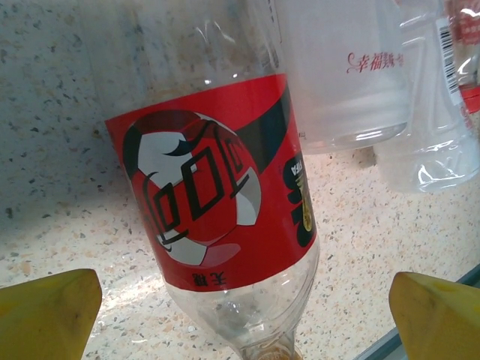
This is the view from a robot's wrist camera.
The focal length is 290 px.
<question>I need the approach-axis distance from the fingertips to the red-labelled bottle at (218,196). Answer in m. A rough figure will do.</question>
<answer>0.01 m</answer>
